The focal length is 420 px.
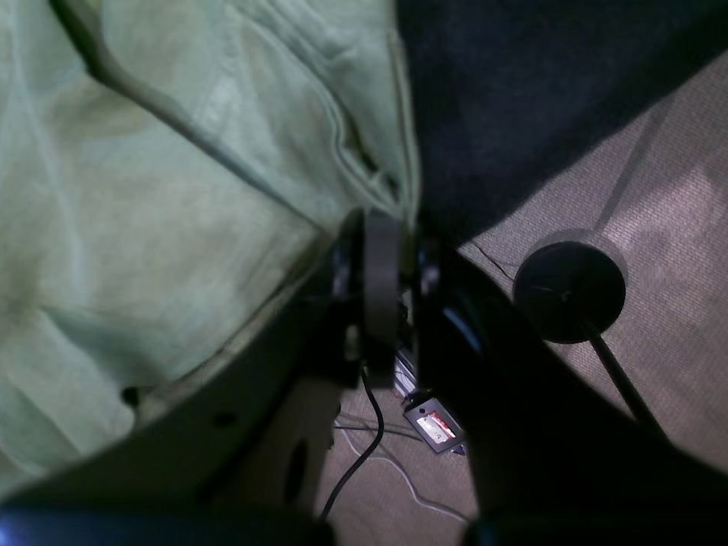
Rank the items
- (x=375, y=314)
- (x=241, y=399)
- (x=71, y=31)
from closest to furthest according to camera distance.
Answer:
(x=241, y=399), (x=375, y=314), (x=71, y=31)

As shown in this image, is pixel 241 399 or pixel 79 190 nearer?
pixel 241 399

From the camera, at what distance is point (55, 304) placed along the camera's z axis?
16.3cm

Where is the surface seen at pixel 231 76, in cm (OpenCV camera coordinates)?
(-3.9, -5.8, 12.7)

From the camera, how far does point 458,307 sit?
82 mm

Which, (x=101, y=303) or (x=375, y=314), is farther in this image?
(x=101, y=303)

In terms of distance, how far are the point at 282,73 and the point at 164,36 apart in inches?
1.66

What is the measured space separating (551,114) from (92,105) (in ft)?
0.474

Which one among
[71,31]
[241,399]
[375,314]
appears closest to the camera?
[241,399]

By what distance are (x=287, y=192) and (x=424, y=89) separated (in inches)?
2.01

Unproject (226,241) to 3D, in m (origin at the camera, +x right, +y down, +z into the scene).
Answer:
(-0.045, -0.010, 0.140)

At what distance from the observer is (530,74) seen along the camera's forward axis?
0.113 m

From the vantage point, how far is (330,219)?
12.7 cm

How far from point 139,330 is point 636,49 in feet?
0.589

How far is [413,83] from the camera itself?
0.117 metres

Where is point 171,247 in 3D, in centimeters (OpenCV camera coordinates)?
(-6.4, -0.9, 14.5)

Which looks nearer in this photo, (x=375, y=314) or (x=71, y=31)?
(x=375, y=314)

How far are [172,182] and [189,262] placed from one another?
27 millimetres

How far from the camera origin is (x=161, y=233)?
0.145m

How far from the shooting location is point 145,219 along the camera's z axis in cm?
14.5

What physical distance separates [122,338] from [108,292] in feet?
0.059

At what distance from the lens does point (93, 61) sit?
140 mm

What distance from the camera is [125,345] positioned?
159 mm
